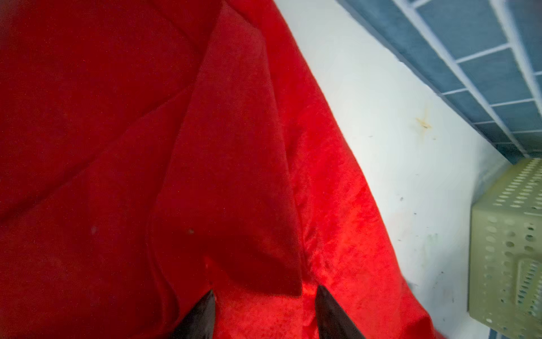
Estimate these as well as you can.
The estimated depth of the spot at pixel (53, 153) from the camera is 3.0 in.
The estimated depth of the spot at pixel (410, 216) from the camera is 7.8 in.
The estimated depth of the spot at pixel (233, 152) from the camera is 3.9 in.
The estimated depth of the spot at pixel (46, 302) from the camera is 2.9 in.
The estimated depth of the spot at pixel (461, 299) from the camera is 11.8 in.
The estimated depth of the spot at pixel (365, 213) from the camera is 6.0 in.
